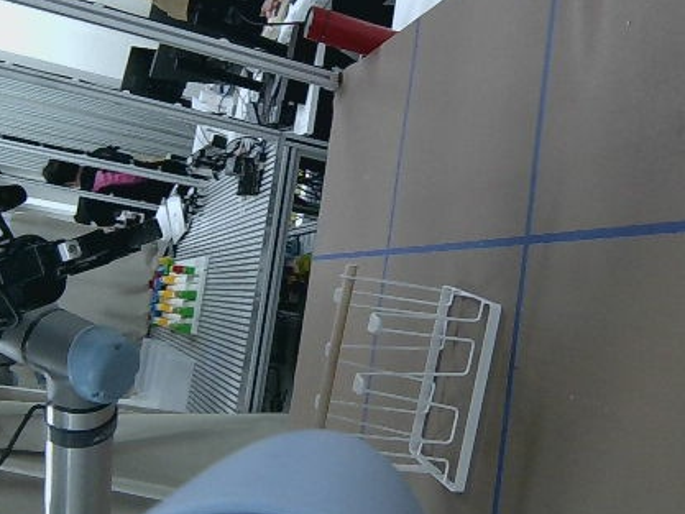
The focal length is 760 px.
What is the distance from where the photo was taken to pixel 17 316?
754 millimetres

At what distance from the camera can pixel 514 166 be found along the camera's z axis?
0.89 m

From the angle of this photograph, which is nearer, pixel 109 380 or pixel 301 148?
pixel 109 380

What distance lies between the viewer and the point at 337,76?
5.149ft

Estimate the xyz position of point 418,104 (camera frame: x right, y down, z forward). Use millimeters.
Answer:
(120, -242, 1189)

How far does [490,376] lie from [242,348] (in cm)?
131.0

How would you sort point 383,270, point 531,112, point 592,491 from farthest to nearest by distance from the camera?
point 383,270 → point 531,112 → point 592,491

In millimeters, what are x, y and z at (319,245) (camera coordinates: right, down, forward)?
(-46, -24, 1548)

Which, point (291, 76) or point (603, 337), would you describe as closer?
point (603, 337)

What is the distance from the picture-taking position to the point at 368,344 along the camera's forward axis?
4.031 feet

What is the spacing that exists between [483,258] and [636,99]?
0.29m

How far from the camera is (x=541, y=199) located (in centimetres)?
82.7

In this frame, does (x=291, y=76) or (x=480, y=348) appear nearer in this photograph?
(x=480, y=348)

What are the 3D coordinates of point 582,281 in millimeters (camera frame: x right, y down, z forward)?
(237, 24, 738)

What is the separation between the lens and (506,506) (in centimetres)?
80.0

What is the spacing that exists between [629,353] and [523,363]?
6.54 inches

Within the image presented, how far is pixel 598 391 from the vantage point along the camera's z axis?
690mm

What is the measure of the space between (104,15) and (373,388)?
85.1 cm

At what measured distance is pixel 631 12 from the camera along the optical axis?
2.390 ft

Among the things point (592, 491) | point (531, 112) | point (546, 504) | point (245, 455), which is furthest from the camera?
point (531, 112)

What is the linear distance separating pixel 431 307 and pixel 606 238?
0.36 metres

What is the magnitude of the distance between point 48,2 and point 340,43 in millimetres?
538

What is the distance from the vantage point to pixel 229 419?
6.416ft
